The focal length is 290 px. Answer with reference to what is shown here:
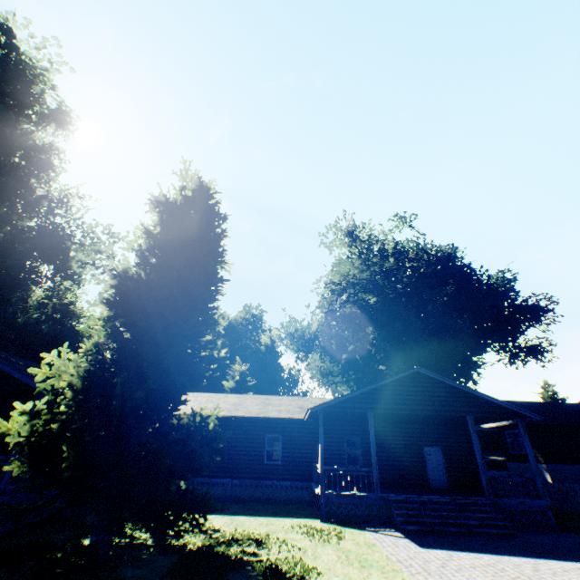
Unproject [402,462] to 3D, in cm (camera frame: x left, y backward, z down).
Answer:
(-696, -1789, 1065)

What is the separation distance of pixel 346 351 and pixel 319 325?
4641mm

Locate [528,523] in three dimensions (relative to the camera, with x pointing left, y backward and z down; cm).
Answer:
(-1035, -1257, 1012)

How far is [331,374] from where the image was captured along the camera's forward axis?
128ft

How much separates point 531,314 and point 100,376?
40.0 m

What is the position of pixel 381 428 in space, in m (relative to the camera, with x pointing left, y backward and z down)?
(-5.91, -18.81, 8.97)

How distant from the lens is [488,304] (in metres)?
32.1

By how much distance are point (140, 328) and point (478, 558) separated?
12387 mm

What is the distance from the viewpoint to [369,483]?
17.3 meters

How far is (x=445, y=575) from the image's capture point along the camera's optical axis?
7.25 m

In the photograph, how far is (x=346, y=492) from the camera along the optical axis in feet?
42.9

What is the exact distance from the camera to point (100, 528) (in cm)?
742

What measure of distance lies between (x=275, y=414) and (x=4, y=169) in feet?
80.7

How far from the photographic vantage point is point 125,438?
316 inches

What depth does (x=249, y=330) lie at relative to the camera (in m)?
79.0

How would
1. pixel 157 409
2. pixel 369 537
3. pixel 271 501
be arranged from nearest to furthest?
pixel 157 409 → pixel 369 537 → pixel 271 501

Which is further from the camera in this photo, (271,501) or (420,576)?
(271,501)

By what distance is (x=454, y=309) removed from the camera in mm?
31531

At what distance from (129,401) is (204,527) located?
21.7ft

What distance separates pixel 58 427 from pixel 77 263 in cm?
2707

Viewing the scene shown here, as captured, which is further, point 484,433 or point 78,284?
point 484,433

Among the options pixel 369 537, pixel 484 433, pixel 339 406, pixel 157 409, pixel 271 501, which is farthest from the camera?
pixel 484 433

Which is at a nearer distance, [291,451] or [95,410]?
[95,410]
